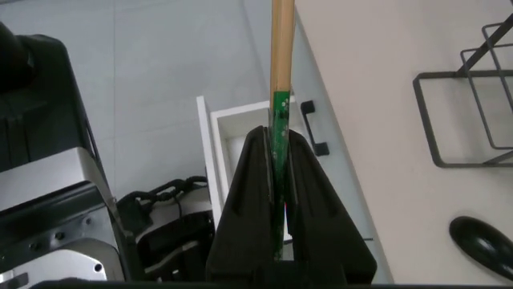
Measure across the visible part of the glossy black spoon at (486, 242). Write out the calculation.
Actual size ≈ 3.2 cm
Opposite edges: (476, 260), (496, 228)
Size in pixels = √((496 - 476)² + (260 - 228)²) = 38 px
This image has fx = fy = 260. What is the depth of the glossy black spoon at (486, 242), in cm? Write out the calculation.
Depth = focal length · actual size / size in pixels = 260 · 3.2 / 38 = 21.9 cm
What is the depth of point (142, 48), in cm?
140.1
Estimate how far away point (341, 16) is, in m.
0.345
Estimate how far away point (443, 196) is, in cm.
25.9
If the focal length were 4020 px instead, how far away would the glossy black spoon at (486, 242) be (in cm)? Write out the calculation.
Depth = focal length · actual size / size in pixels = 4020 · 3.2 / 38 = 338.5 cm
